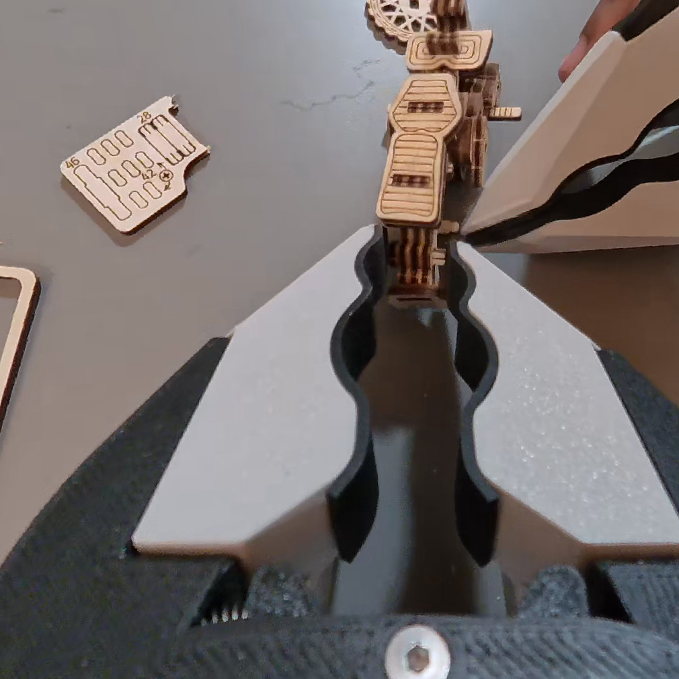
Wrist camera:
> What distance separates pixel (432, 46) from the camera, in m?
Close to 0.142 metres.
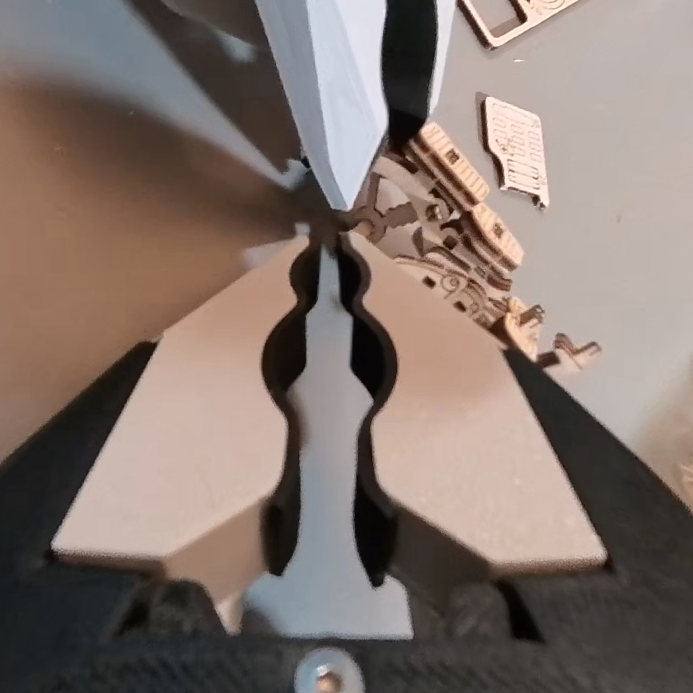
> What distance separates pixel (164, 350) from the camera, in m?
Close to 0.093 metres.
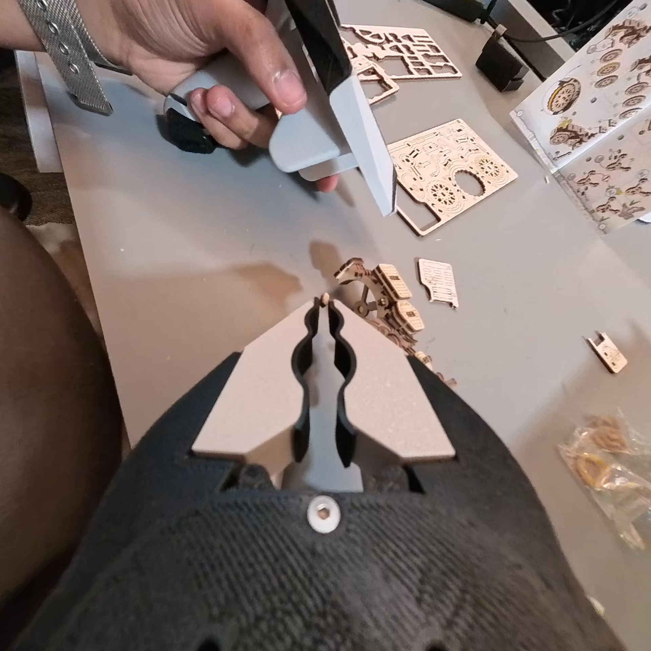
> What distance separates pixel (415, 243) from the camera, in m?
Close to 0.217 metres.
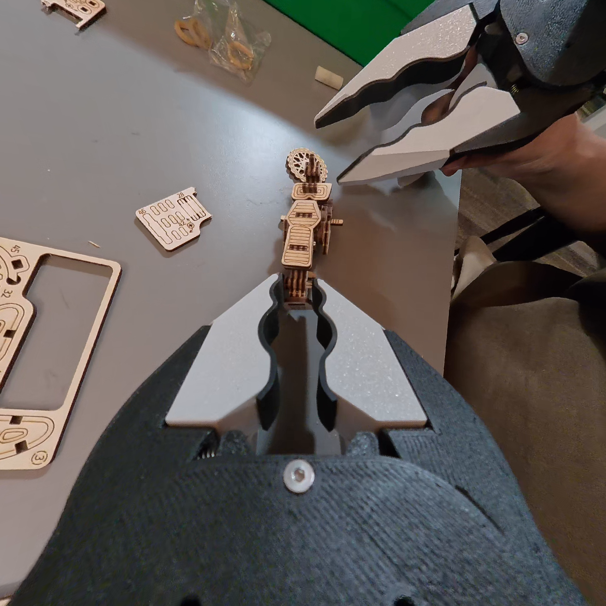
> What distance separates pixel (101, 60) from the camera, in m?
Close to 0.159 metres.
